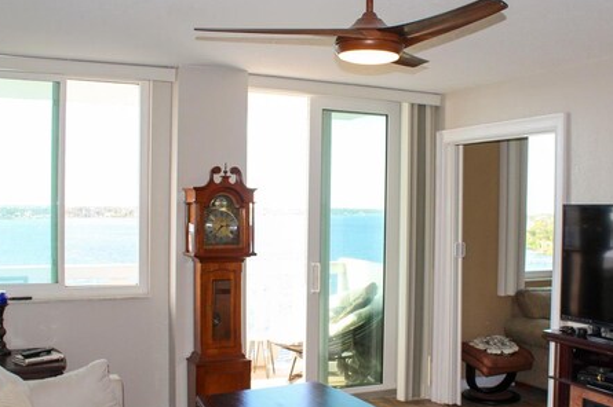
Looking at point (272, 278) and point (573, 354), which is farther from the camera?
point (272, 278)

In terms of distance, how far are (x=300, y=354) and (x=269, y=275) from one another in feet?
2.44

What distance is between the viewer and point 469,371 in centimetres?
552

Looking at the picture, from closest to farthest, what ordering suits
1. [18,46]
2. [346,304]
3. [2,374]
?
[2,374] < [18,46] < [346,304]

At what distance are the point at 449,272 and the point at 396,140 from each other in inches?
44.0

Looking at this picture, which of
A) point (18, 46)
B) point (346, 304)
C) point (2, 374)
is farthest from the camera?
point (346, 304)

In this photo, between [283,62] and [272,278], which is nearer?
[283,62]

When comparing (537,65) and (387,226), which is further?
(387,226)

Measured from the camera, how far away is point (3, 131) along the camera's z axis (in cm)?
451

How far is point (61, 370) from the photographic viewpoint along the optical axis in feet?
12.8

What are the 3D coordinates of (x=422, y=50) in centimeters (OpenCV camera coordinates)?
(65, -86, 393)

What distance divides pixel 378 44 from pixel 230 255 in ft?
7.72

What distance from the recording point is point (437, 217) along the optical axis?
17.9 feet

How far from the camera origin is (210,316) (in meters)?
4.46

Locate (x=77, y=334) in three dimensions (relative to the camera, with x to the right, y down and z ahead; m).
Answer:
(-1.48, 0.86, 4.59)

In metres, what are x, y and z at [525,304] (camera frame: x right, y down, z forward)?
(1.87, 0.86, 5.90)

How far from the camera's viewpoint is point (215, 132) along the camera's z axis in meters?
4.67

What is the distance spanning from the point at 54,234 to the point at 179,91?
1.23m

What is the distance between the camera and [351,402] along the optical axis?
3.55 m

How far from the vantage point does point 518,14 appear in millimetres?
3203

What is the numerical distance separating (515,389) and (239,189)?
3.04m

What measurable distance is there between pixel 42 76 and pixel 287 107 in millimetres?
2273

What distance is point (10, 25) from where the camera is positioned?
3634 mm
